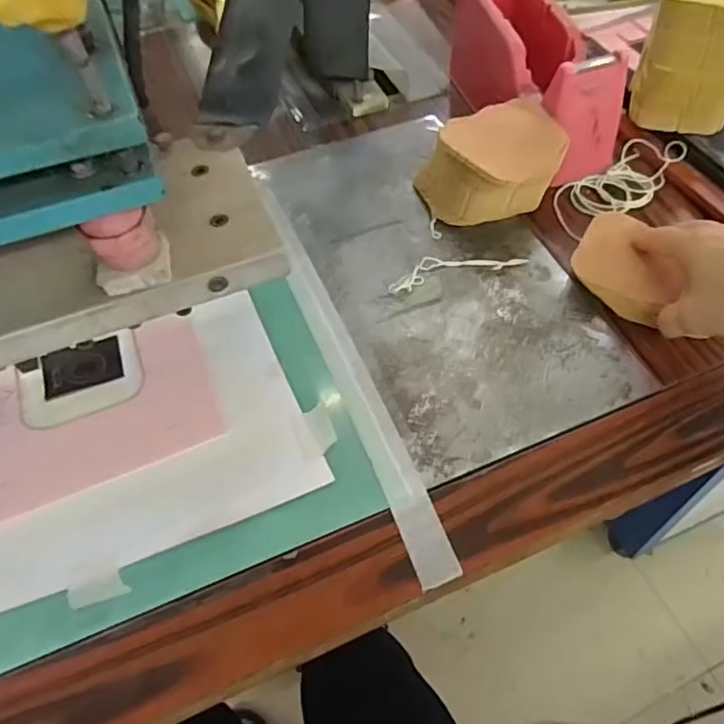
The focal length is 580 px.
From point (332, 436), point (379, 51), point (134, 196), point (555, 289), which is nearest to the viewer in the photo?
point (134, 196)

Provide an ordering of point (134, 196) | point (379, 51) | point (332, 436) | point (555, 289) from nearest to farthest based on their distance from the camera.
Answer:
point (134, 196)
point (332, 436)
point (555, 289)
point (379, 51)

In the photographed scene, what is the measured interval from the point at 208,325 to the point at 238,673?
0.768 ft

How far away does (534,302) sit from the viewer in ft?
1.398

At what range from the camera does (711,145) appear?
0.480 meters

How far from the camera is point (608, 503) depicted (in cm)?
33.4

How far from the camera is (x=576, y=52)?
0.500m

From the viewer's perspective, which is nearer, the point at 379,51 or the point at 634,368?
the point at 634,368

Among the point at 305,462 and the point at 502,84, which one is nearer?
the point at 305,462

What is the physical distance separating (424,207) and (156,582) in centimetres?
34.6

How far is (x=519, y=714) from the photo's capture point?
3.009 feet

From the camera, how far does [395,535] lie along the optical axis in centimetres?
33.2

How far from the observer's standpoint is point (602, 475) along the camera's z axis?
341mm

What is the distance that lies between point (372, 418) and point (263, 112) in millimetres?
213

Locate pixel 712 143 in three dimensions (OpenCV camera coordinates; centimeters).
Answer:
(30.0, -18.2, 48.1)

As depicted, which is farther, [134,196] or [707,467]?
[707,467]

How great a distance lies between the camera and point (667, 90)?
47.6cm

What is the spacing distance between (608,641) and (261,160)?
92.2 cm

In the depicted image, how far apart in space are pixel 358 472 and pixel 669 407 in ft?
0.680

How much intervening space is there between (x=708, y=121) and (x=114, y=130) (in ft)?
1.525

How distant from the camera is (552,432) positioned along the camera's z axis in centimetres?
35.9

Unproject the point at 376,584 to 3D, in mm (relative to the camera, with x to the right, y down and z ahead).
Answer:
(10, 126, 318)

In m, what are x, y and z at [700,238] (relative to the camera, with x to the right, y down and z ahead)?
(0.202, -0.072, 0.332)
